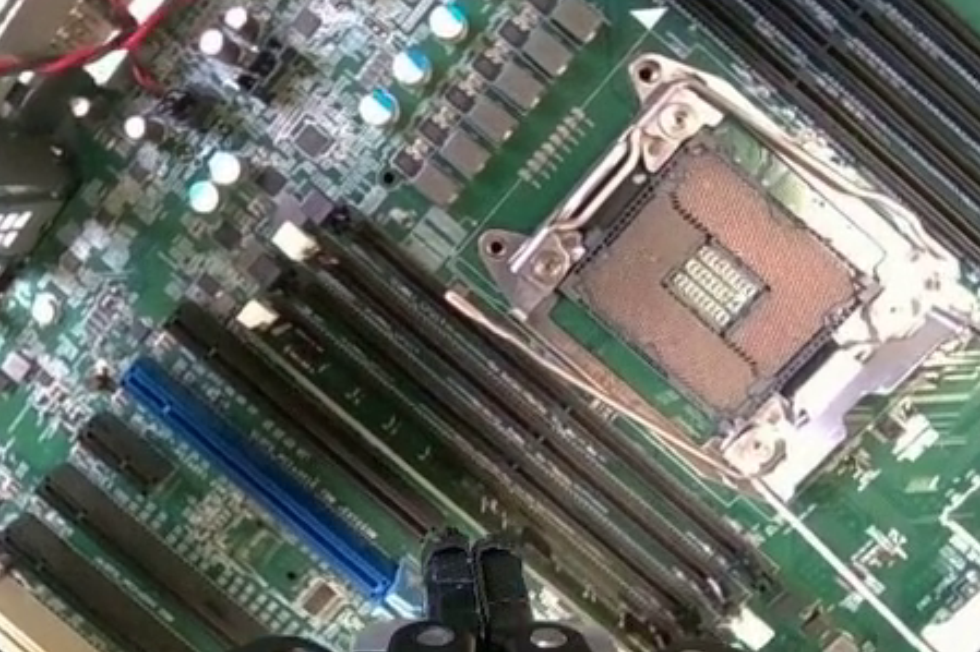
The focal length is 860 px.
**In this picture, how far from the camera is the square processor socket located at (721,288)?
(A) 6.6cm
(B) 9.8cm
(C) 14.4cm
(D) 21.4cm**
D

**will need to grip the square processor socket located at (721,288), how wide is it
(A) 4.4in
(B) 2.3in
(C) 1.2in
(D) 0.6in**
B

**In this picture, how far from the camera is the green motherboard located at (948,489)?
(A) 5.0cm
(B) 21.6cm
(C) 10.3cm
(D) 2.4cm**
B

